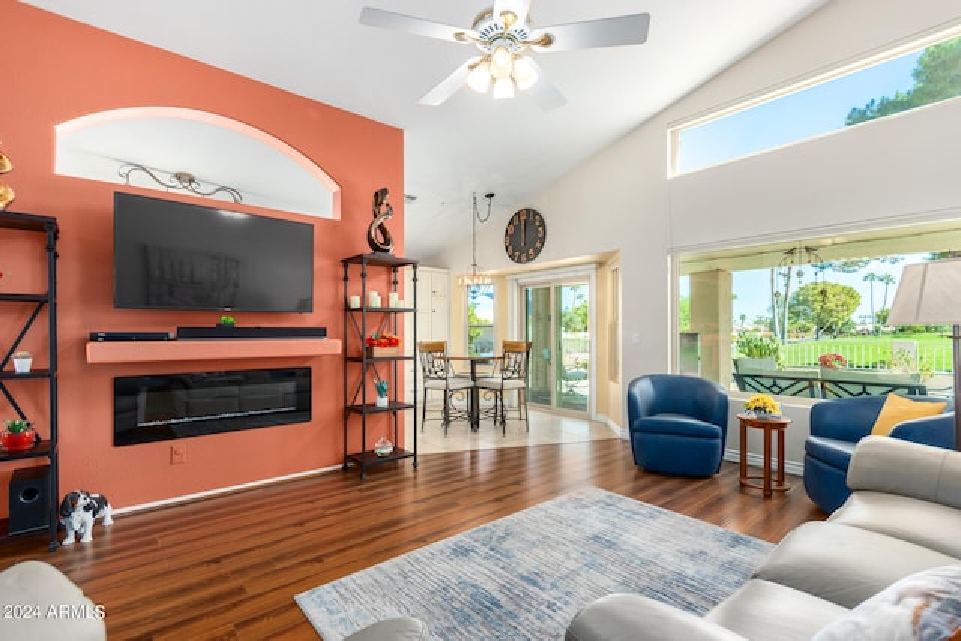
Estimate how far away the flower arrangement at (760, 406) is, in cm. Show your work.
Opposite edges: (744, 404), (780, 406)
Real size ≈ 28.3 cm
Size in pixels = √((780 - 744)² + (406 - 404)²) = 36 px
Focal length ≈ 450 px
Depth = focal length × real size / size in pixels = 450 × 28.3 / 36 = 353.8 cm
